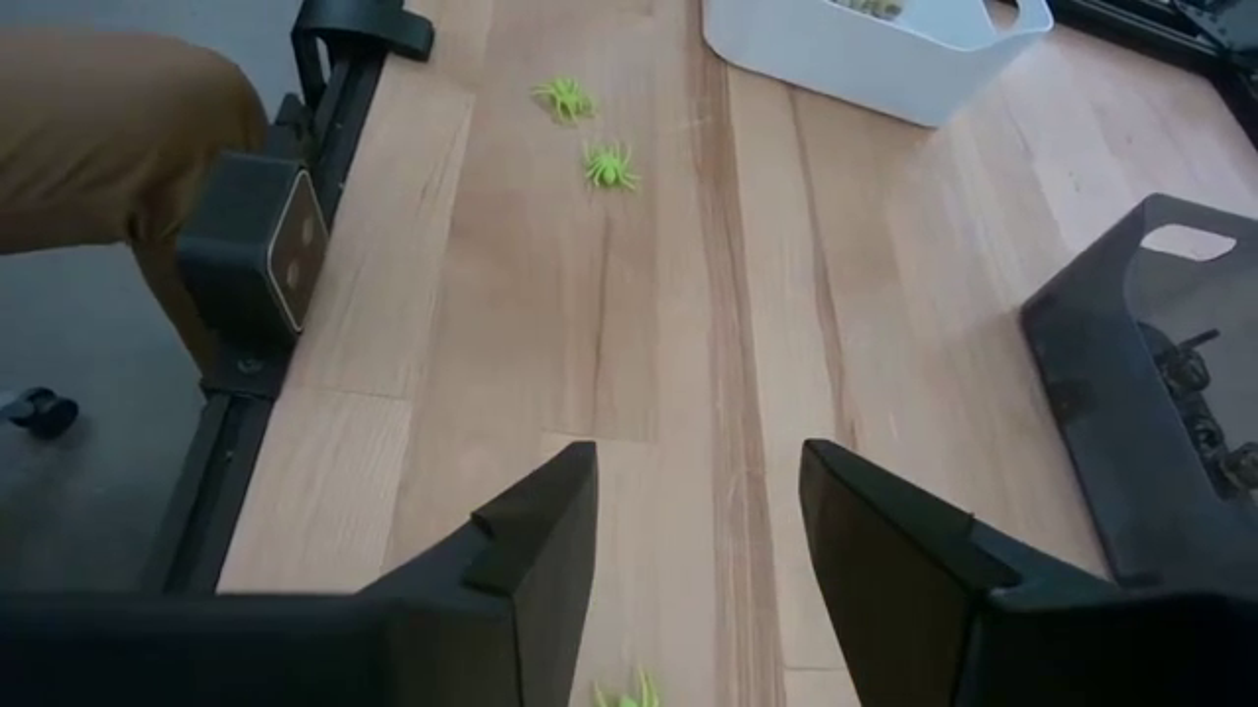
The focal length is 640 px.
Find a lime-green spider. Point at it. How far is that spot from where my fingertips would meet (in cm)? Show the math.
Where the fingertips would meet: pixel (692, 467), depth: about 10.9 cm
Lime-green spider: pixel (561, 91), depth: about 33.4 cm
Forward = object depth - fingertip depth = 33.4 - 10.9 = 22.5 cm
Right of the fingertips: about -4.7 cm
Down from the fingertips: about -15.8 cm
Total distance = sqrt(forward^2 + right^2 + down^2) = sqrt(22.5^2 + (-4.7)^2 + (-15.8)^2) = 27.9 cm
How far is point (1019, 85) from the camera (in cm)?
49.8
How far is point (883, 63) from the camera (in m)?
0.382
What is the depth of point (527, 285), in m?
0.278
